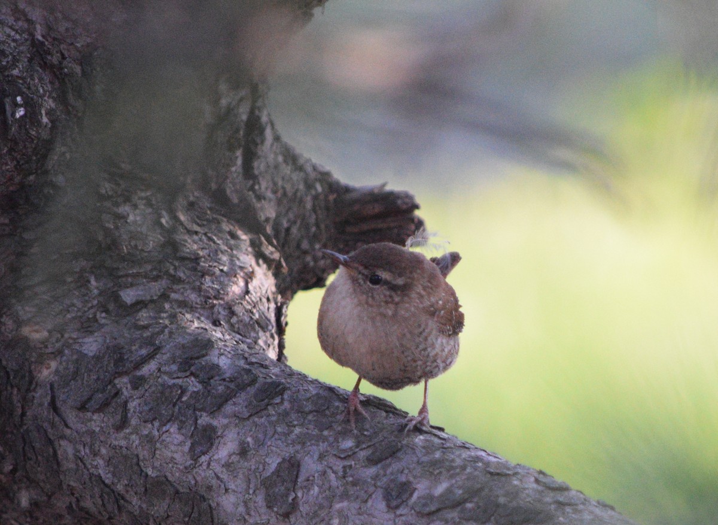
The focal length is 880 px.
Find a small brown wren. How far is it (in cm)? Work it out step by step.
Location: (391, 319)
Edges: (385, 243), (407, 430)
Apparent size = √((407 - 385)² + (430 - 243)²) = 188 px
Real size ≈ 7.2 cm
Depth = focal length × real size / apparent size = 880 × 7.2 / 188 = 33.7 cm
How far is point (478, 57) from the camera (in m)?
0.202
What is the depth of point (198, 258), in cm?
32.7
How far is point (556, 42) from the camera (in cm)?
19.4
